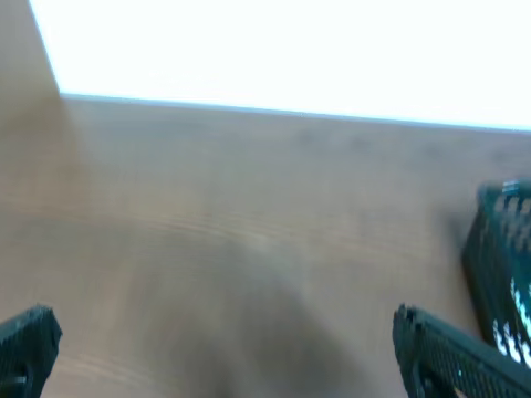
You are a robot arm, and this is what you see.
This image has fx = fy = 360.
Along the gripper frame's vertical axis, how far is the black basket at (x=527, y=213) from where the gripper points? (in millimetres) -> down by 100
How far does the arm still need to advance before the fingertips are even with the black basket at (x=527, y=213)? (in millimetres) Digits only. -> 250
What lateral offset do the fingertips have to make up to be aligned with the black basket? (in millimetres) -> right by 311
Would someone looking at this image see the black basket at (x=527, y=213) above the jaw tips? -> yes
